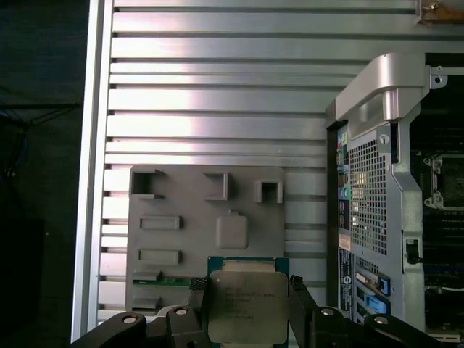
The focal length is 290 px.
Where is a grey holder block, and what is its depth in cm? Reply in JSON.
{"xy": [268, 190], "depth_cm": 38.9}
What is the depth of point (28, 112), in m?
1.200
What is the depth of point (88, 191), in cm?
41.5
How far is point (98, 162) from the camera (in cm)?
41.6
